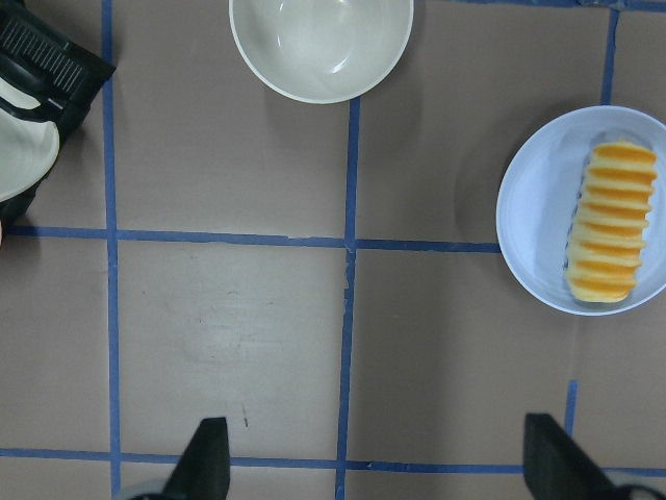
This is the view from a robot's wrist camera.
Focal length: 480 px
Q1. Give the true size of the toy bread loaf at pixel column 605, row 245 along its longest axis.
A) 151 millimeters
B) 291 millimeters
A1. A)

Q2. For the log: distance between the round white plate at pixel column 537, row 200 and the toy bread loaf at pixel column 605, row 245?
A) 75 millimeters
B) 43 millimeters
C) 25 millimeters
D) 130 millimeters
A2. A)

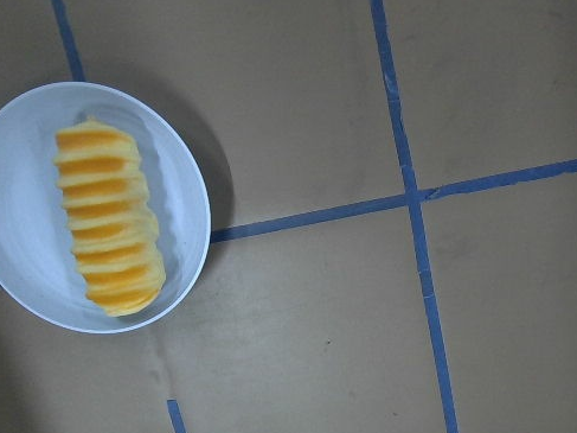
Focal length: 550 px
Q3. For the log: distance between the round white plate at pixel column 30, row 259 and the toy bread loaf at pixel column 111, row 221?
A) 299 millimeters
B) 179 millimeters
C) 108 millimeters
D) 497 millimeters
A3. C)

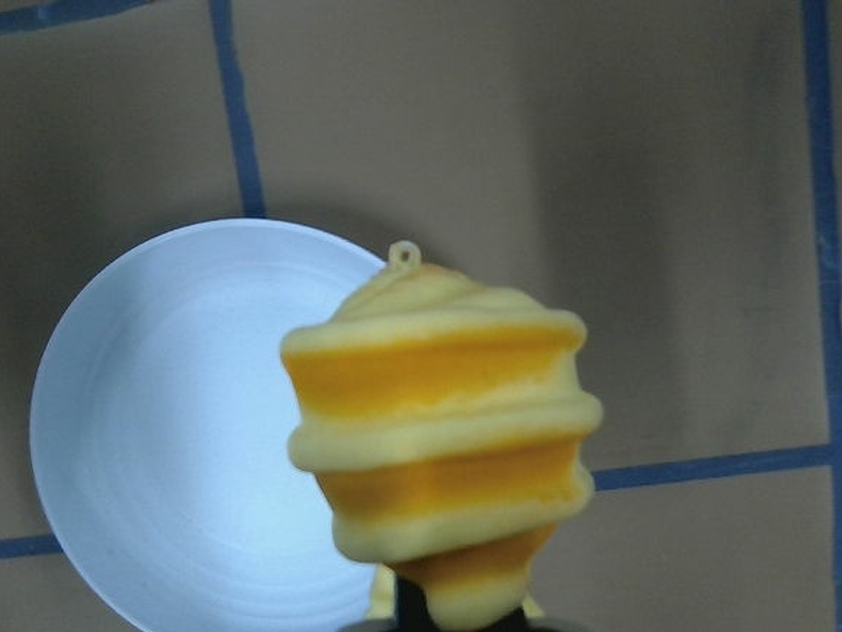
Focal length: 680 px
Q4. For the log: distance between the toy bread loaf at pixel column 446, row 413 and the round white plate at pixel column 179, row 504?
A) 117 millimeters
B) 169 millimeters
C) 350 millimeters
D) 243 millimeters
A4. D)

